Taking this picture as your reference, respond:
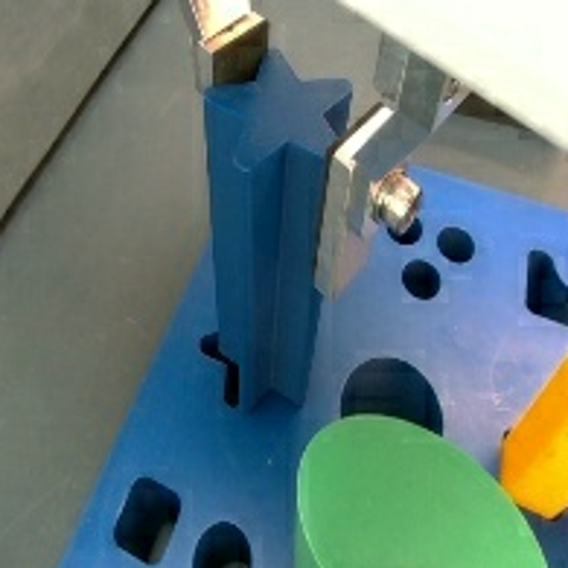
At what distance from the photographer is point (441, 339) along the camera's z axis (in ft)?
0.70

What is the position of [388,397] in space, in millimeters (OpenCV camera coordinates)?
(51, 42, 227)

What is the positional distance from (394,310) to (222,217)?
10.5 cm

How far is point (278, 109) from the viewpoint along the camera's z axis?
132 mm

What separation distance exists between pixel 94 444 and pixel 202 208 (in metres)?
0.14

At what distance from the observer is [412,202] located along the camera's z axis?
11.1 centimetres

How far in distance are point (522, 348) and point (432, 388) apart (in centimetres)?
4.6

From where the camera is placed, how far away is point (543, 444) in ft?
0.51

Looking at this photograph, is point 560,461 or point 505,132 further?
point 505,132

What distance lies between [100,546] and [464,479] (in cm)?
14.7

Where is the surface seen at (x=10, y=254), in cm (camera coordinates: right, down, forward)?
(-19.2, -1.6, 30.6)

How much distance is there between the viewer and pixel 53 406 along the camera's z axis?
9.96 inches

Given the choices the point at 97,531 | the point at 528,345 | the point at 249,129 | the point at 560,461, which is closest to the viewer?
the point at 249,129

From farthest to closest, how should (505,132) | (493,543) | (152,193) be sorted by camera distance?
(505,132) → (152,193) → (493,543)

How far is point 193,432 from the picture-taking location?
193 millimetres

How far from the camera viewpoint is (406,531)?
0.08 m

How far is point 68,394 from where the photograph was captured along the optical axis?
0.842ft

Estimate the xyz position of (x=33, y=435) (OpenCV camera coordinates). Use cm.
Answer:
(-14.1, 6.4, 24.5)

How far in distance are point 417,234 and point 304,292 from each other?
0.12 m

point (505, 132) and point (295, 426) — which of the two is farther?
point (505, 132)

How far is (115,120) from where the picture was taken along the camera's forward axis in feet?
1.22

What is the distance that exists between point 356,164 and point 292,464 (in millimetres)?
111

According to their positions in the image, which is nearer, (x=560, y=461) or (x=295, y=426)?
(x=560, y=461)
